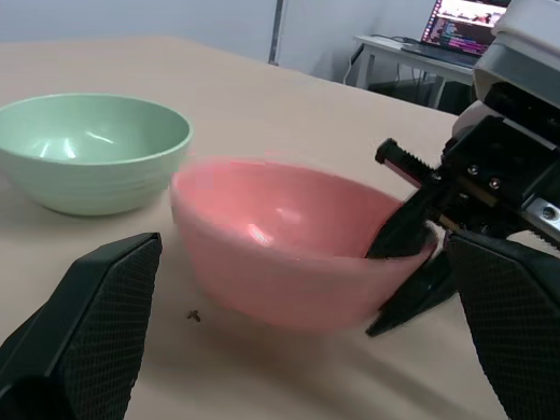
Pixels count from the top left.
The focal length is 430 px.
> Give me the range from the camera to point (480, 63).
15.2 cm.
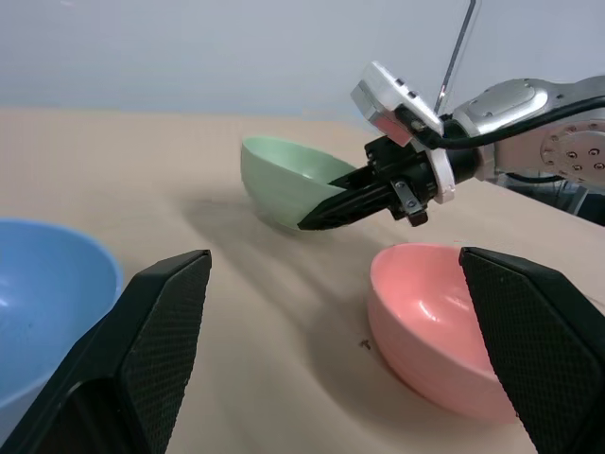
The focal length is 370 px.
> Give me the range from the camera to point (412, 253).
28.1 cm.
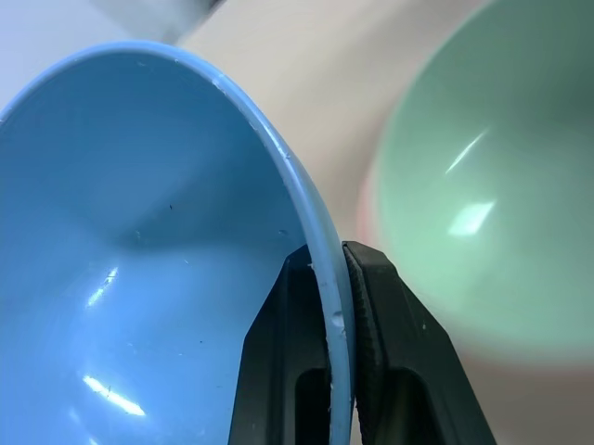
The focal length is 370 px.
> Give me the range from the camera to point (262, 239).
12.3 cm.
